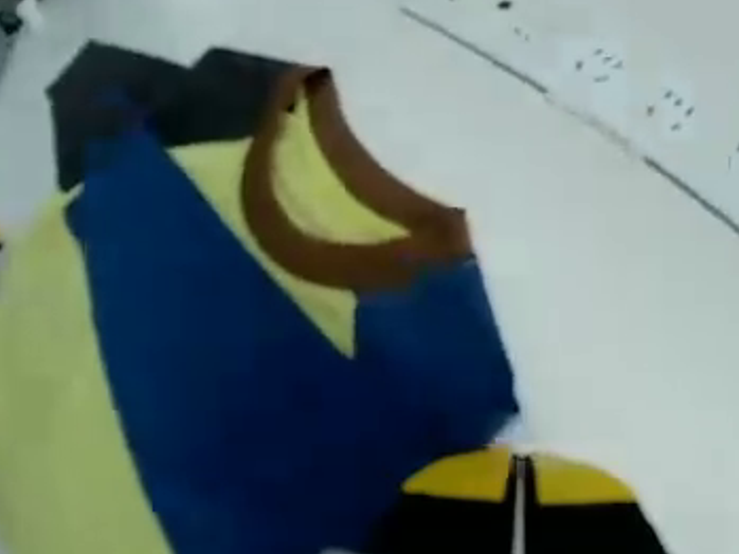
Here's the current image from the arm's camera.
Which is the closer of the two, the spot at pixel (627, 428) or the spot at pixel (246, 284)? the spot at pixel (627, 428)
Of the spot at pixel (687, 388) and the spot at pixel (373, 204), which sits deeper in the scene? the spot at pixel (373, 204)
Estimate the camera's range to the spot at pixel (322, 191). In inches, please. 7.8 in
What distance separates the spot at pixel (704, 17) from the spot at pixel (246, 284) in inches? 11.4 in
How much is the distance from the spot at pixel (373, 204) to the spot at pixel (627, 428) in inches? 5.2 in
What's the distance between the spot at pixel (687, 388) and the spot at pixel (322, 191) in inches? 6.6 in
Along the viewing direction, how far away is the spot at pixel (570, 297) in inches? 5.9 in
